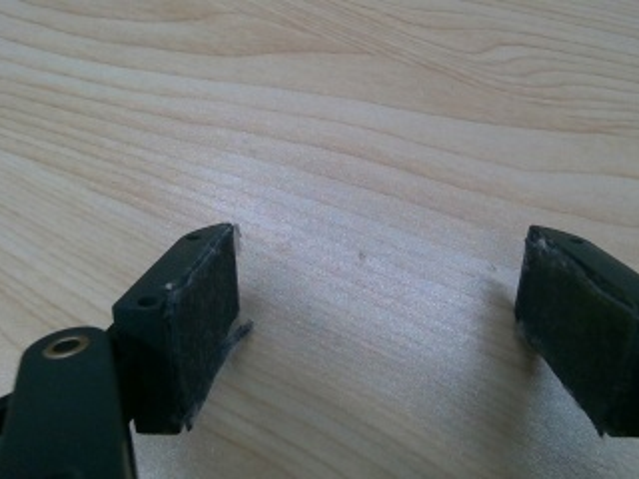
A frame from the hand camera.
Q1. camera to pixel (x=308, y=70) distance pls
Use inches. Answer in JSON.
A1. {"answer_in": 5.7}

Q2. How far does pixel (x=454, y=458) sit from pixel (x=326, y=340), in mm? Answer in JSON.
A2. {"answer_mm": 36}

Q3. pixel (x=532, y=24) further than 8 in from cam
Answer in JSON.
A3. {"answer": false}

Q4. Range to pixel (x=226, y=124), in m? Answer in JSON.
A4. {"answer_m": 0.134}

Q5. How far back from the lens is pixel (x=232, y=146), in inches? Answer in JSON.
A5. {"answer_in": 5.1}

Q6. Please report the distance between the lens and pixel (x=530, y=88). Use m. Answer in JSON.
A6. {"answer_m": 0.137}

